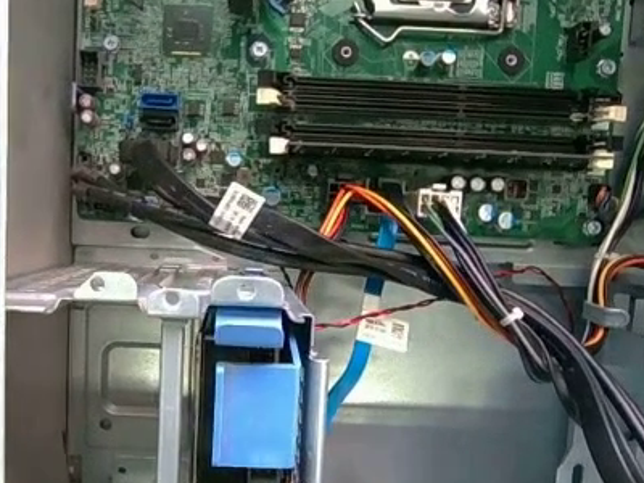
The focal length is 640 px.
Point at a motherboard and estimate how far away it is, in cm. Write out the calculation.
Position in the image: (414, 44)
Opposite edges: (79, 48), (618, 66)
Apparent size = sqrt((618 - 79)**2 + (66 - 48)**2) = 539 px
Real size ~ 24.2 cm
Depth = focal length * real size / apparent size = 640 * 24.2 / 539 = 28.7 cm
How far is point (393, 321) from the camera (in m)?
0.26
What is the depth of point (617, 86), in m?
0.29
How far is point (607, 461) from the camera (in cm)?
20.4
